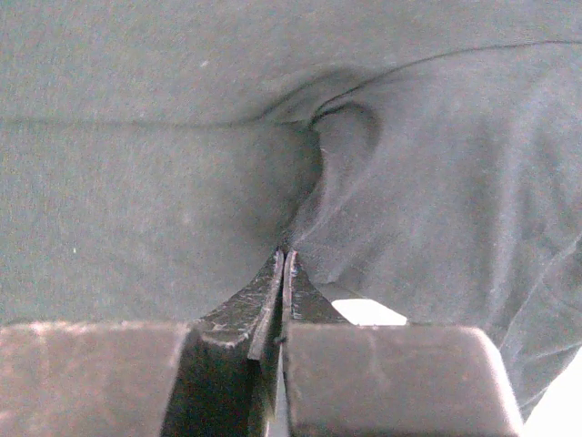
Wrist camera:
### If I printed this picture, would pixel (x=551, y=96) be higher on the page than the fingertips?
Yes.

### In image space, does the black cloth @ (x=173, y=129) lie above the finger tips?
Yes.

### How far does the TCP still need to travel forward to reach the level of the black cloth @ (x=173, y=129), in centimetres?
4 cm.

